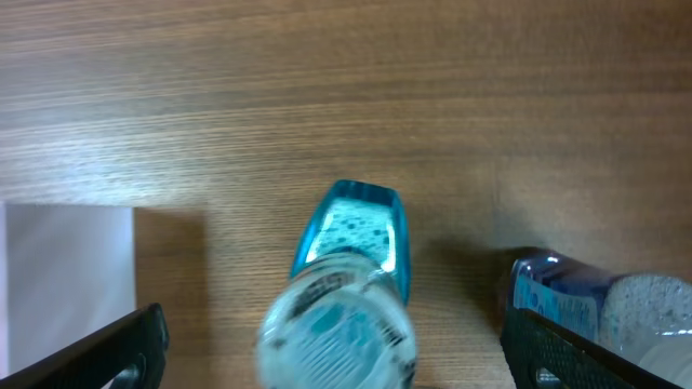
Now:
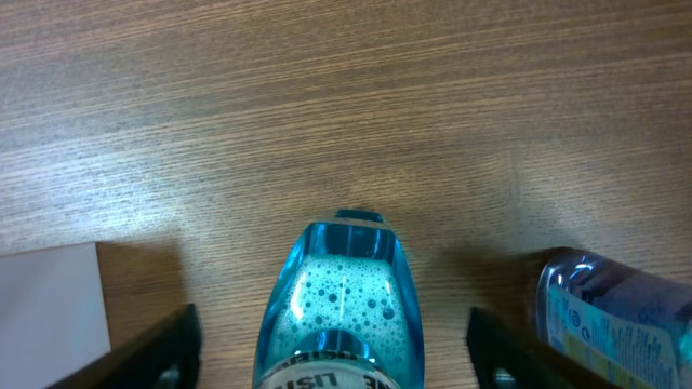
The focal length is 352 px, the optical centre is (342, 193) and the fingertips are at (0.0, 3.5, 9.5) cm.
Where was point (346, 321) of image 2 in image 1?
[359, 242]
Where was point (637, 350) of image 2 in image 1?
[573, 317]
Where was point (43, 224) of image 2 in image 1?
[89, 188]
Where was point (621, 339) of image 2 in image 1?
[564, 311]
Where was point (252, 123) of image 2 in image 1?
[279, 118]
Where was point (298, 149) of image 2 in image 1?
[316, 144]
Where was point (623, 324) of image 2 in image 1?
[567, 299]
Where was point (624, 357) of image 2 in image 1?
[565, 324]
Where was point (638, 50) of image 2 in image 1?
[605, 90]
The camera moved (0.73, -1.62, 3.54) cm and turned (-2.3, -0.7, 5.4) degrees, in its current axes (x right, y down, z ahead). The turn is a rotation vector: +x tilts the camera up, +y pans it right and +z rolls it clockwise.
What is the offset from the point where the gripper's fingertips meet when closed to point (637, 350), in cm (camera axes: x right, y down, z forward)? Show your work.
Match in image 1: (573, 317)
Lens distortion: small
Without the rotation = (573, 317) rotated by (2.3, 0.7, -5.4) degrees = (586, 280)
Parallax in y = 280 - 350 = -70 px
Pixels from centre = 280 - 193 = 87 px
Depth = (focal length * move down - pixels from centre * move ahead) / parallax = (352 * (-1.62) - 87 * 3.54) / (-70) = (-570.24 - 307.98) / (-70) = -878.22 / (-70) = 12.5 cm
Right of the camera: about 10.6 cm
Down from the camera: about 5.7 cm
Offset = (right, down, depth) - fingertips = (10.6, 5.7, 12.5) - (0.0, 3.5, 9.5) = (10.6, 2.2, 3.0) cm
Would closing now pinch that exact spot? no
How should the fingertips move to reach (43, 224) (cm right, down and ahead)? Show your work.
Match in image 1: (89, 188)
Lens distortion: small
Without the rotation = (89, 188) rotated by (2.3, 0.7, -5.4) degrees = (95, 197)
Parallax in x = 95 - 43 = 52 px
Pixels from centre = 95 - 342 = -247 px
Depth = (focal length * move right - pixels from centre * move ahead) / parallax = (352 * 0.73 - (-247) * 3.54) / 52 = (256.96 - (-874.38)) / 52 = 1131.34 / 52 = 21.8 cm
Right of the camera: about -18.8 cm
Down from the camera: about 1.9 cm
Offset = (right, down, depth) - fingertips = (-18.8, 1.9, 21.8) - (0.0, 3.5, 9.5) = (-18.8, -1.6, 12.3) cm
Would closing now pinch that exact spot? no
